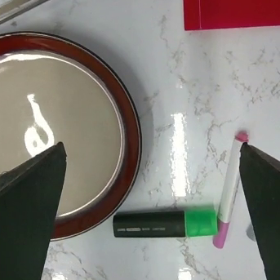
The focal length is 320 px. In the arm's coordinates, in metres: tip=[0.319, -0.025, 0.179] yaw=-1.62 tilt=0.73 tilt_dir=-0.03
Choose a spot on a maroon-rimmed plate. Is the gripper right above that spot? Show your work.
Maroon-rimmed plate: pixel (35, 128)
Spot straight below the gripper: (156, 107)
Gap right in the picture ~ -0.120 m
Gap up in the picture ~ -0.020 m
Picture right, in the arm's axes = (cos(yaw), sin(yaw)) = (cos(-1.62), sin(-1.62)) = (-0.049, -0.999)
Picture up, in the arm's axes = (-sin(yaw), cos(yaw)) = (0.999, -0.049)
Move = gap right * picture right + gap up * picture up = -0.120 * (-0.049, -0.999) + (-0.020) * (0.999, -0.049) = (-0.014, 0.121) m
New position = tip + move = (0.319, -0.025) + (-0.014, 0.121) = (0.305, 0.096) m
Distance to move = sqrt((-0.014)**2 + 0.121**2) = 0.122 m
Lined up (within 0.02 m)? 0.122 >= 0.02, so no
